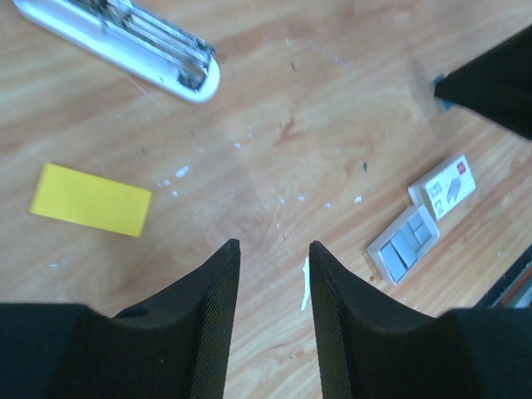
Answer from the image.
Operator: gap between jaw tips and the yellow card? Use millimetres. No need to be exact. Format: JSON
Robot: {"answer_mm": 99}
Operator: I need to know whether the small white box seen at [445, 186] is less than 130 millimetres from the hand's fingertips. Format: JSON
Robot: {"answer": false}
